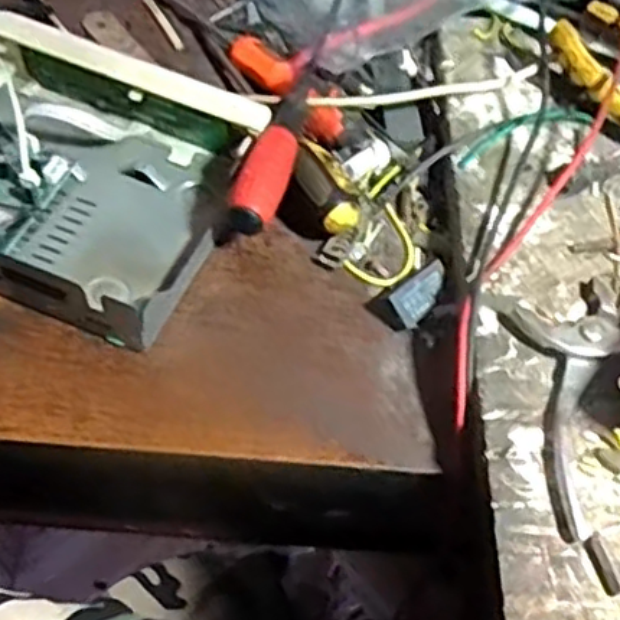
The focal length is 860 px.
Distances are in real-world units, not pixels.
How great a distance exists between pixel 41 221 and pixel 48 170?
0.092 feet

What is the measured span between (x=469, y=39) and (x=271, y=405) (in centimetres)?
25.7

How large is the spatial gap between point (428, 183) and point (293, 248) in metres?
0.09

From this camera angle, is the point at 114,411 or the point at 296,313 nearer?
the point at 114,411

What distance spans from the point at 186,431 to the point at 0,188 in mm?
165

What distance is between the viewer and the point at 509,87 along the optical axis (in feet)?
1.62

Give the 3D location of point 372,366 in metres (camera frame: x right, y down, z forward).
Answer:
(0.031, 0.029, 0.419)

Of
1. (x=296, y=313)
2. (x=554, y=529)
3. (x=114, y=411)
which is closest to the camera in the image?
(x=554, y=529)

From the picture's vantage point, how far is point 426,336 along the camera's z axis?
426mm

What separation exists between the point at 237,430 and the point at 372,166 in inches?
6.88

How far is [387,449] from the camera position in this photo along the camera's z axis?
1.275 ft

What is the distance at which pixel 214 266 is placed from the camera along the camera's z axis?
0.45 metres

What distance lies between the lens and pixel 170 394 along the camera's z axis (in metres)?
0.40

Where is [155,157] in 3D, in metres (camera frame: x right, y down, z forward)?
(-0.083, -0.080, 0.478)

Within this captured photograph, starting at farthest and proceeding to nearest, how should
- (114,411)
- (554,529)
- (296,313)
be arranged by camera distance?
1. (296,313)
2. (114,411)
3. (554,529)

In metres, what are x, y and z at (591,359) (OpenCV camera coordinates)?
(0.126, 0.023, 0.379)

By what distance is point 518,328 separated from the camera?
39.3cm

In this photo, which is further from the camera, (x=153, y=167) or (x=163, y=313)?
(x=153, y=167)

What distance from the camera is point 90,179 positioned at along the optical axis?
0.47 metres

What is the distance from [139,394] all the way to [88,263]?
0.266 ft

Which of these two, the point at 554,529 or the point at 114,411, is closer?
the point at 554,529

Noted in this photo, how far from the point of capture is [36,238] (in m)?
0.44

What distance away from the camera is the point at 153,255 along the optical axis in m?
0.44
